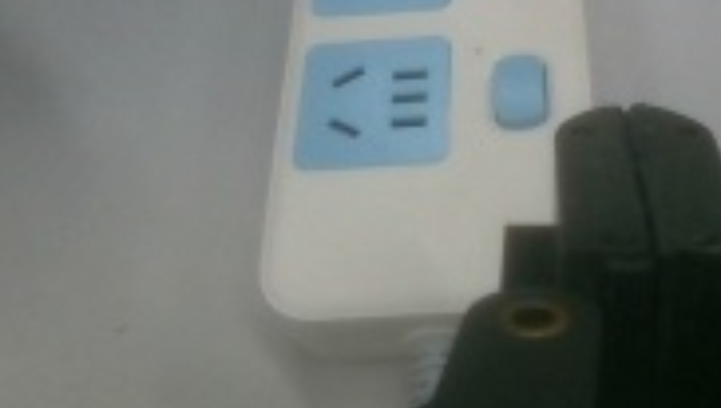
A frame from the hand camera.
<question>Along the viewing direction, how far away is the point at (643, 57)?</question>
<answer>8.6 in</answer>
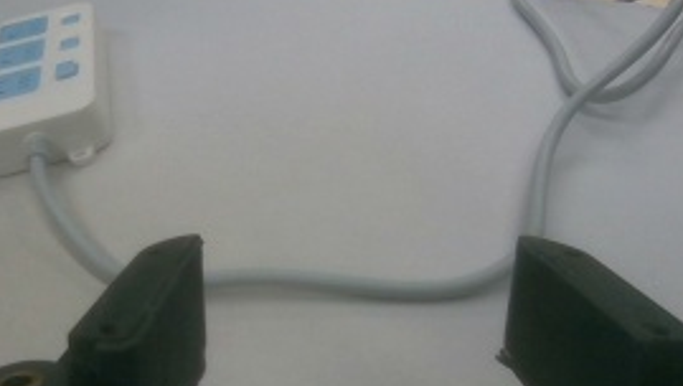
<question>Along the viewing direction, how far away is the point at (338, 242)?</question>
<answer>9.5 in</answer>
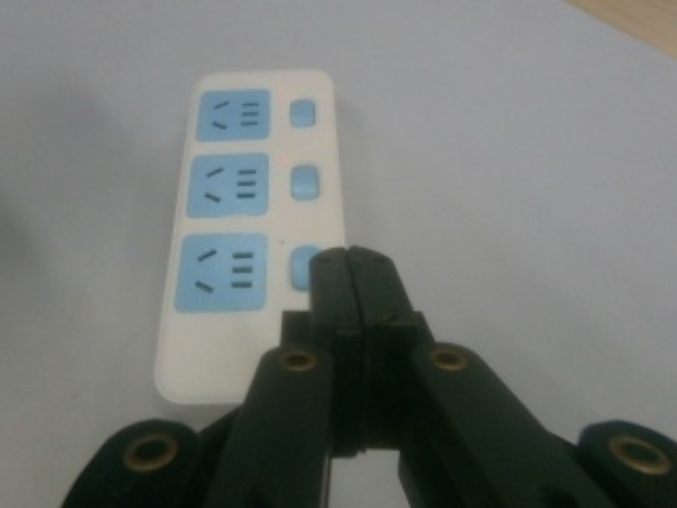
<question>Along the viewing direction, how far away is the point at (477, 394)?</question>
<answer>2.6 in</answer>
